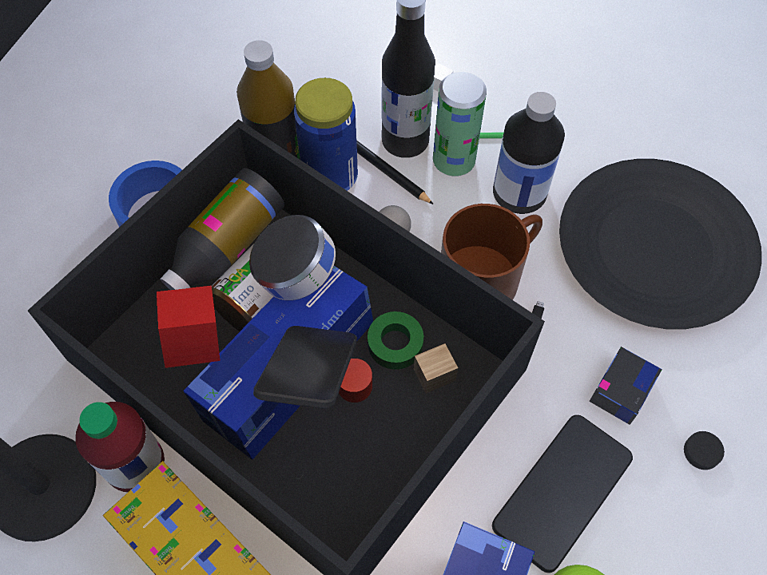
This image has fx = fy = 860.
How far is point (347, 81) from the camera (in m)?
1.13
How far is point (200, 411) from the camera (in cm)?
86.7
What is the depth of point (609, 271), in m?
0.99
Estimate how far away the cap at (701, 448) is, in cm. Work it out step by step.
Physical span ≈ 3.7 cm
Edges: (690, 436), (717, 464)
Span in pixels = sqrt((717 - 690)^2 + (464 - 436)^2) = 39 px
Depth = focal length * physical span / span in pixels = 860 * 3.7 / 39 = 81.6 cm
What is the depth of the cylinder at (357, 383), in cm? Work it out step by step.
Physical span ≈ 4.5 cm
Edges: (351, 402), (365, 361)
Span in pixels = sqrt((365 - 351)^2 + (402 - 361)^2) = 43 px
Depth = focal length * physical span / span in pixels = 860 * 4.5 / 43 = 90.0 cm
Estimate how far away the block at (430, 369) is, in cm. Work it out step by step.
Physical span ≈ 4.1 cm
Edges: (417, 376), (453, 360)
Span in pixels = sqrt((453 - 417)^2 + (376 - 360)^2) = 39 px
Depth = focal length * physical span / span in pixels = 860 * 4.1 / 39 = 90.4 cm
